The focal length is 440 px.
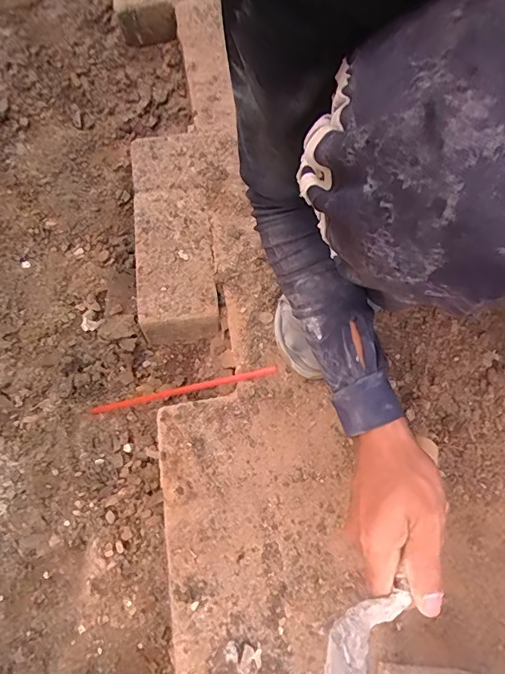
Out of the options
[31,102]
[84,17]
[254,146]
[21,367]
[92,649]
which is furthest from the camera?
[84,17]

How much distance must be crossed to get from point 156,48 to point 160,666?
3.224 ft

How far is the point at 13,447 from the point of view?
565 millimetres

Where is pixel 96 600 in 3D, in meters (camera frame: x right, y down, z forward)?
(-0.176, 0.298, 0.496)

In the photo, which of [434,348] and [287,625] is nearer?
[287,625]

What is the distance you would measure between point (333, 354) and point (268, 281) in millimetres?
236

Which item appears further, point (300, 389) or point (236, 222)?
point (236, 222)

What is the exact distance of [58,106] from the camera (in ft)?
2.621

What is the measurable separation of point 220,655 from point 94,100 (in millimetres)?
861

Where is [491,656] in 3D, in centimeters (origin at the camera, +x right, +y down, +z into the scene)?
(22.5, 30.0, 41.2)

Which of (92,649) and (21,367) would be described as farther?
(21,367)

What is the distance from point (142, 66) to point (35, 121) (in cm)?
22.2

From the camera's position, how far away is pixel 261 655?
0.409 m

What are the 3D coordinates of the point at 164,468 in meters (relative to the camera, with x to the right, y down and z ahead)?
(-0.098, 0.146, 0.487)

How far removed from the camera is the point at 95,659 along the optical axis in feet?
1.568

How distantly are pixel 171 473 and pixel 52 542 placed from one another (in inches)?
7.13

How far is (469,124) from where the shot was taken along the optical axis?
0.437ft

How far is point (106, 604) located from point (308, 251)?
44.7 cm

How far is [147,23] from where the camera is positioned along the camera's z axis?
0.804 meters

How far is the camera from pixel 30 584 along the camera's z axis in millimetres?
507

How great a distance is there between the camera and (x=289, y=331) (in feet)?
1.673

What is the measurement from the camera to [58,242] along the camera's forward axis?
68.7cm

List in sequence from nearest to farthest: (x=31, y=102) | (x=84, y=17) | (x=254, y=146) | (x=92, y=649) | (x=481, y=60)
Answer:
(x=481, y=60), (x=254, y=146), (x=92, y=649), (x=31, y=102), (x=84, y=17)
